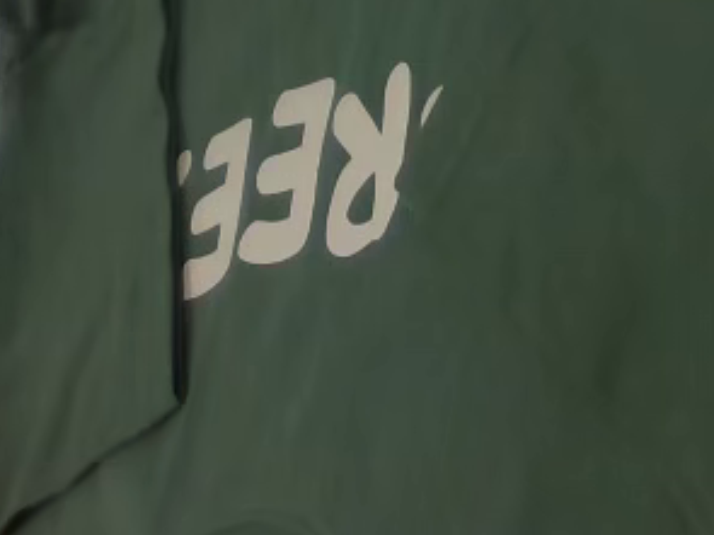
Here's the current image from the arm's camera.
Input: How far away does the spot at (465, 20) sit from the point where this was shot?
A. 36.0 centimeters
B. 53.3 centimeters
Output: A. 36.0 centimeters
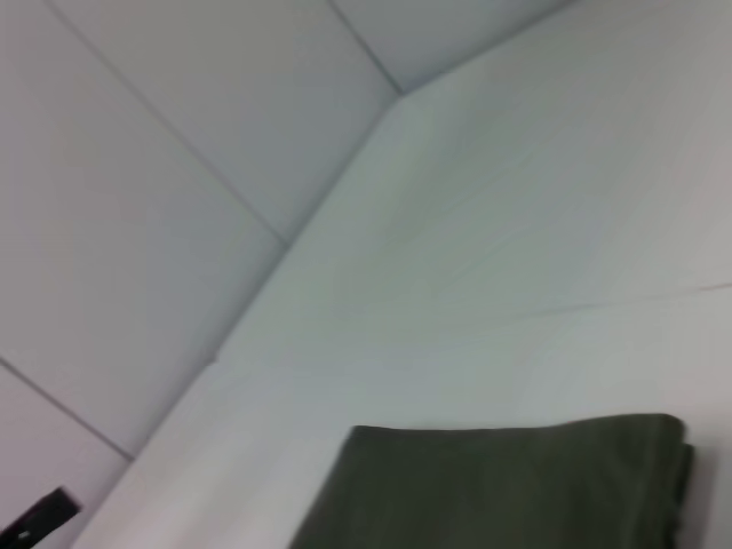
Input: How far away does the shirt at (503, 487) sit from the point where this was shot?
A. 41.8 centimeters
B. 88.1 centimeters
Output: A. 41.8 centimeters
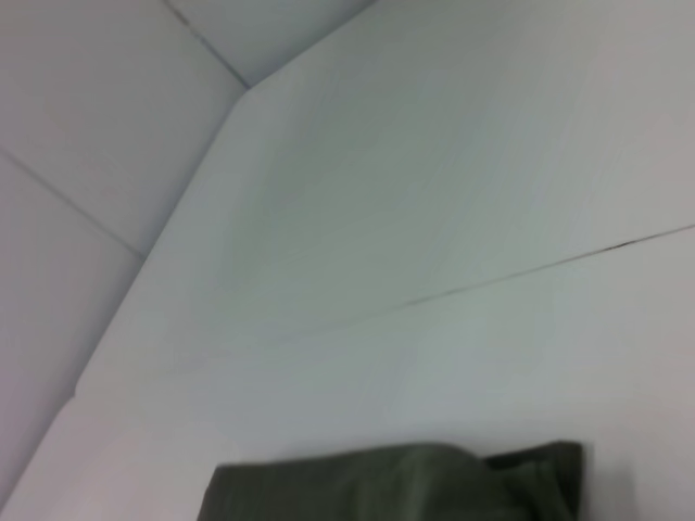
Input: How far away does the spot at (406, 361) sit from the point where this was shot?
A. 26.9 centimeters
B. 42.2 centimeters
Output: B. 42.2 centimeters
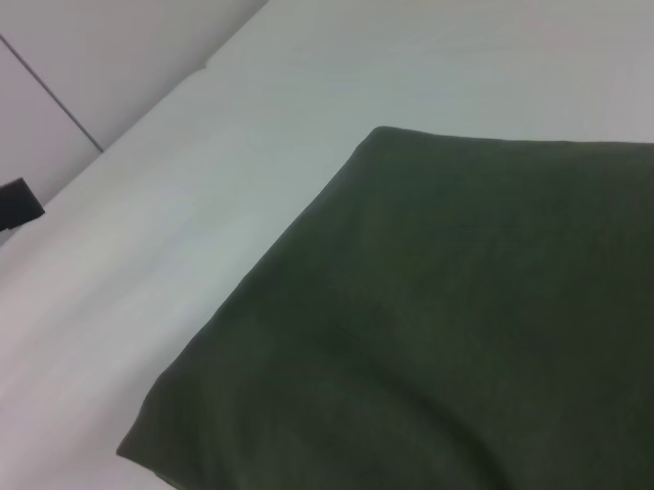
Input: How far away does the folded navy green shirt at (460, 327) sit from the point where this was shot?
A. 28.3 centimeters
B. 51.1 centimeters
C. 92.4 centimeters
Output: A. 28.3 centimeters
